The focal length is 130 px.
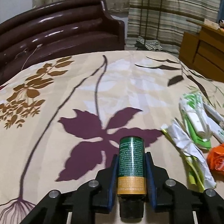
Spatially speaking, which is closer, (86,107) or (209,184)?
(209,184)

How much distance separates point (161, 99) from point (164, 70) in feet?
0.435

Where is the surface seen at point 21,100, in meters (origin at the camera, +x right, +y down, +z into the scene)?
(-0.179, -0.027, 0.216)

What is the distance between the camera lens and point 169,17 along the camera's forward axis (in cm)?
152.4

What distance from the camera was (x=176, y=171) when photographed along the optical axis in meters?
0.113

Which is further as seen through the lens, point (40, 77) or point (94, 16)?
point (94, 16)

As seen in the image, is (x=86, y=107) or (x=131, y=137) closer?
(x=131, y=137)

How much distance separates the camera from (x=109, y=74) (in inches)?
10.33

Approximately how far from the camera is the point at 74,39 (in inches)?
59.19

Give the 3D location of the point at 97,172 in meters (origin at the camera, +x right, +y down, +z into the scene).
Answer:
(-0.016, 0.058, 0.121)

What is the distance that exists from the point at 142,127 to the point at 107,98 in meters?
0.073

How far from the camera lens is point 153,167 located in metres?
0.089

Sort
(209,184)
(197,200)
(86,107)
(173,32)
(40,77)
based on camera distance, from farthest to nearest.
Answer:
(173,32), (40,77), (86,107), (209,184), (197,200)

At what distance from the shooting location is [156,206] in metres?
0.056

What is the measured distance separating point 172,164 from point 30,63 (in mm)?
1532

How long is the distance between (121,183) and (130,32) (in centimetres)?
237.3

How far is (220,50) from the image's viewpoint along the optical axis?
0.914 m

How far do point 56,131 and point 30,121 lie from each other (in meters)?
0.058

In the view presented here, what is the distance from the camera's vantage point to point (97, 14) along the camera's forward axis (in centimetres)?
167.8

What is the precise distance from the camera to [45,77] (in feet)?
0.950

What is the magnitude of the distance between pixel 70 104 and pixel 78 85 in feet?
0.155

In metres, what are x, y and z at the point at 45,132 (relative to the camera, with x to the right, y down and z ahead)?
(-0.089, 0.024, 0.160)

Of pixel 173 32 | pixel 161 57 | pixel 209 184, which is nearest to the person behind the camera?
pixel 209 184
